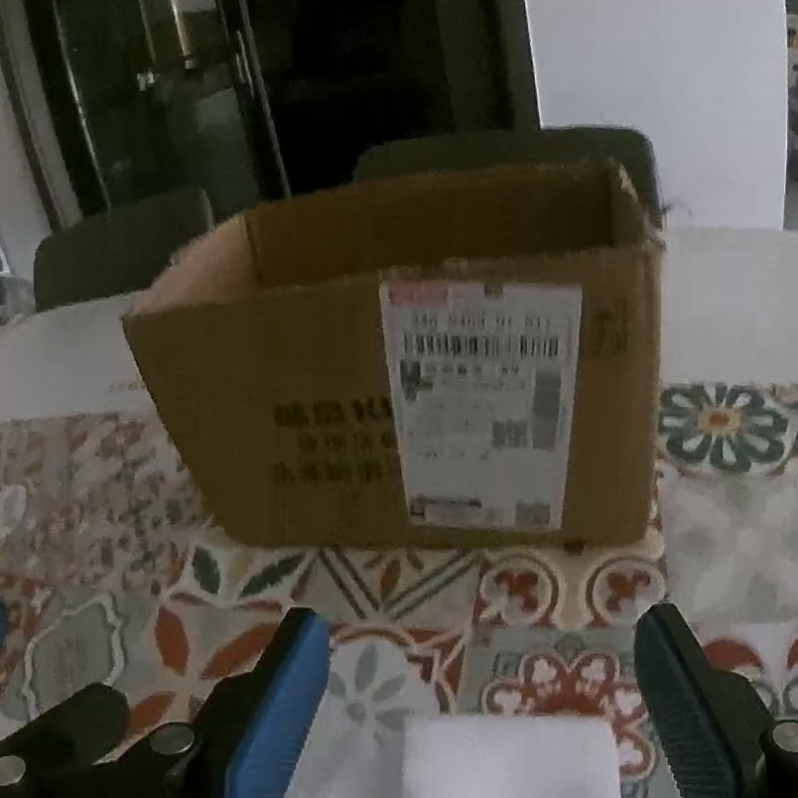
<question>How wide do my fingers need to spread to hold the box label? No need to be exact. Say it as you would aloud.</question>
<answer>Three inches</answer>
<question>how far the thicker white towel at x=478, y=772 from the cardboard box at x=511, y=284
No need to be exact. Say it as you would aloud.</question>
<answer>Seven inches</answer>
